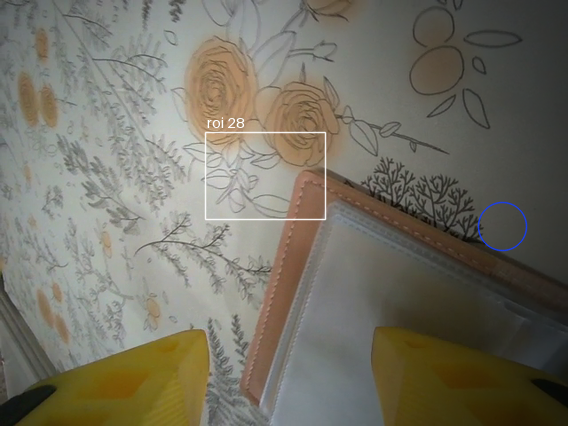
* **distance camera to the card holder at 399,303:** 9.7 cm
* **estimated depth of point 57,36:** 20.9 cm
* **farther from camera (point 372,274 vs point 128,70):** point 128,70
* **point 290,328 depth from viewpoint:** 12.5 cm
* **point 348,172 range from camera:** 10.4 cm
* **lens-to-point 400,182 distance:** 9.5 cm
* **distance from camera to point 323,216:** 10.7 cm
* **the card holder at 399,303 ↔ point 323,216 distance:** 3.3 cm
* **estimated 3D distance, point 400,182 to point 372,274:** 2.8 cm
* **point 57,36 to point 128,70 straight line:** 8.4 cm
